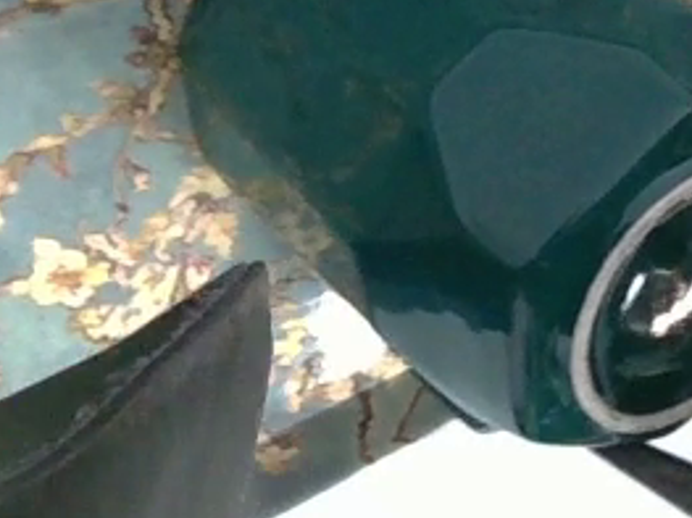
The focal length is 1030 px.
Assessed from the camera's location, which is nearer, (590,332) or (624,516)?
(590,332)

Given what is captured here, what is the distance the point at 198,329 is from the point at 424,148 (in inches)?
1.87

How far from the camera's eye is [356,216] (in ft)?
0.532

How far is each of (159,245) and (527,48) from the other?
115 millimetres

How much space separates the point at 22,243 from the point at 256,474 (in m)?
0.092

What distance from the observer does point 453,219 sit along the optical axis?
14.5cm

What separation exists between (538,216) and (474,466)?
0.207 m

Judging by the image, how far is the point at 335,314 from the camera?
0.272 meters

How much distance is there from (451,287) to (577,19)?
0.045m

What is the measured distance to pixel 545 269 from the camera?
0.135 m

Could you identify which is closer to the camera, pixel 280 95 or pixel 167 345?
pixel 167 345

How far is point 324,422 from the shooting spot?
28.7 cm

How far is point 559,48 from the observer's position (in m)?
0.147

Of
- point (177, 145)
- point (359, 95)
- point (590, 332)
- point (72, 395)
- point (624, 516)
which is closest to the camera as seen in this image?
point (72, 395)

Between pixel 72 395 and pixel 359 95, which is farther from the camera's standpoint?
pixel 359 95

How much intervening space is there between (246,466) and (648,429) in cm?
6.1

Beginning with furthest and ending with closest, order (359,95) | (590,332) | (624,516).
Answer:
(624,516) → (359,95) → (590,332)

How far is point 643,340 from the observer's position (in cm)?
14.8

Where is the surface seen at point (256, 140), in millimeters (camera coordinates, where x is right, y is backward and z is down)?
(-16, -188, -21)

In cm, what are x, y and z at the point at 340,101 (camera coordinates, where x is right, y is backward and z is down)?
(-0.1, -16.8, -2.6)

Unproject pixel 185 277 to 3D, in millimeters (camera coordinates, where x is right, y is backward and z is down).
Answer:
(-36, -245, 4)

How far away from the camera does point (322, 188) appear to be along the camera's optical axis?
0.169 m

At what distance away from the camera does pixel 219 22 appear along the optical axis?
0.661 ft
